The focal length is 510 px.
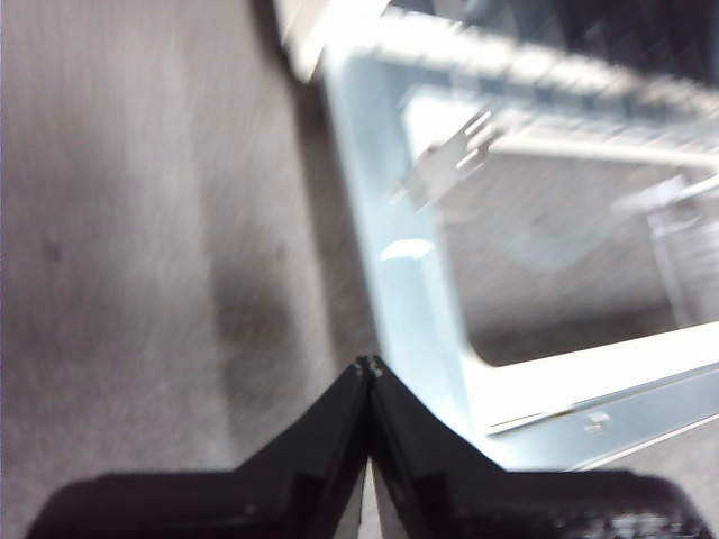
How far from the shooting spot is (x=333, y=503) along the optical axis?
8.0 centimetres

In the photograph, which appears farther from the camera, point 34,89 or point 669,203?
point 669,203

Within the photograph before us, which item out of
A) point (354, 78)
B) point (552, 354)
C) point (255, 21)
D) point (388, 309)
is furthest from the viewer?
point (552, 354)

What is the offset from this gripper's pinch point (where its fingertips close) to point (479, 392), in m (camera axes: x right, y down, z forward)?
(0.037, 0.013, 0.054)

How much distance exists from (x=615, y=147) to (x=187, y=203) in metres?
0.249

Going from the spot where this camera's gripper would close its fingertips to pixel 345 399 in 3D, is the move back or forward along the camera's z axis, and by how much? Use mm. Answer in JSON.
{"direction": "back", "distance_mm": 19}

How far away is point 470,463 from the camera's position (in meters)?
0.080

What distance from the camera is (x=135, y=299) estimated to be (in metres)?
0.169

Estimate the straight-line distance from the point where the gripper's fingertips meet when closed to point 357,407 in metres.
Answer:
0.022

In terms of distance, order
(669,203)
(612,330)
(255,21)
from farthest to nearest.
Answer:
(669,203) > (612,330) > (255,21)

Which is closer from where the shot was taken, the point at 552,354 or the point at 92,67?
the point at 92,67

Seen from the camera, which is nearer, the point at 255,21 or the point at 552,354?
the point at 255,21

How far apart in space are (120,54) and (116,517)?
185mm

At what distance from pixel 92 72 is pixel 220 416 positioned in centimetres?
12.9

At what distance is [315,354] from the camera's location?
193 mm

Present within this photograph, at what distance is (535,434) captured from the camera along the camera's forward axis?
18.2cm

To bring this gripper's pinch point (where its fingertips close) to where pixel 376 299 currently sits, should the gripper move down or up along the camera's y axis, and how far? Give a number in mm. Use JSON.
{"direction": "up", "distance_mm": 20}

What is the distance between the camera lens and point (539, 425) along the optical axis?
7.28 inches

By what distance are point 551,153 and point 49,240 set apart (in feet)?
0.822

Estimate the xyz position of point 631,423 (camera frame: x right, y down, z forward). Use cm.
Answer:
(10.6, 6.2, 20.6)

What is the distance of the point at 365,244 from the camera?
0.549 ft

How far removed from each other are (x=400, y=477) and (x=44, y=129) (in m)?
0.164

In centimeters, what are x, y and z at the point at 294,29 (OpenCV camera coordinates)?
(-2.6, -8.6, 18.2)

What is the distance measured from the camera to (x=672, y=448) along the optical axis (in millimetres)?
279

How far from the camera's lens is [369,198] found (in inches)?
6.76

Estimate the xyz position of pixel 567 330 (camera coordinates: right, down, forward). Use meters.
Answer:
(0.102, 0.031, 0.261)

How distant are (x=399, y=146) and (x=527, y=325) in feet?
0.384
